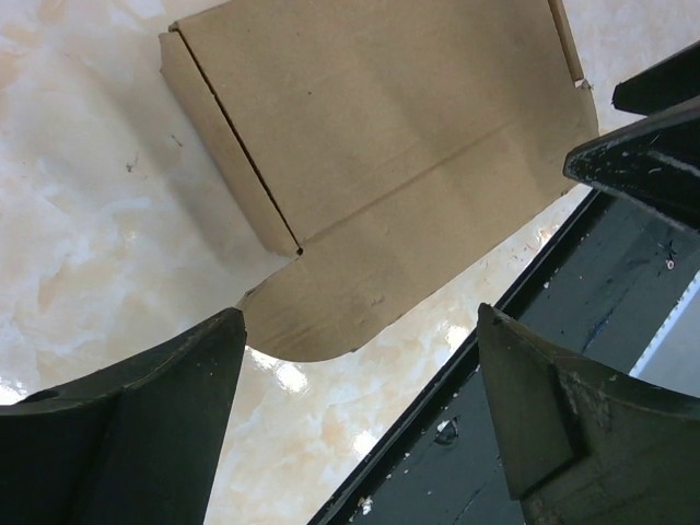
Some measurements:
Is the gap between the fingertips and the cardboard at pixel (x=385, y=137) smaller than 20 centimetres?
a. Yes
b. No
a. Yes
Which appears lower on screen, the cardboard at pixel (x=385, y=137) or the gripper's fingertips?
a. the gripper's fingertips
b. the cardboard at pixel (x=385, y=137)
a. the gripper's fingertips
